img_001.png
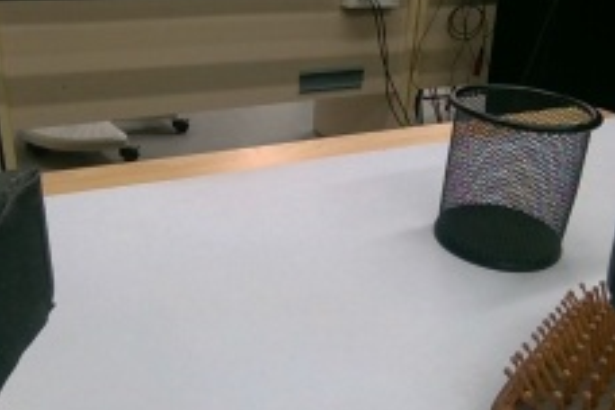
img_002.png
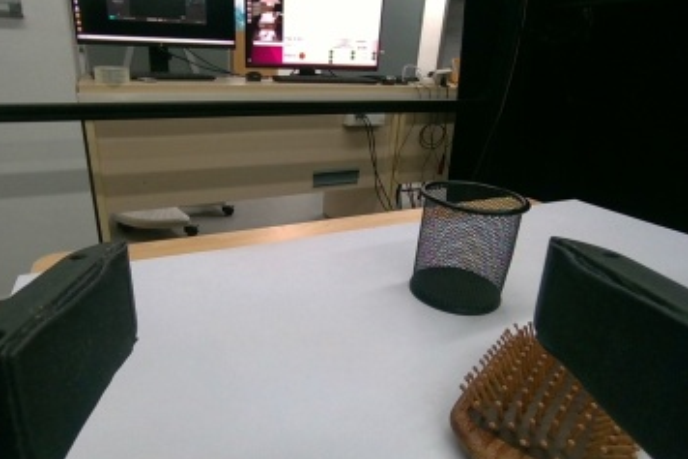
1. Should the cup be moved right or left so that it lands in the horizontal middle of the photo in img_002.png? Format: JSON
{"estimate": "left"}
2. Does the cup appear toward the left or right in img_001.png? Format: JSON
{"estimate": "right"}
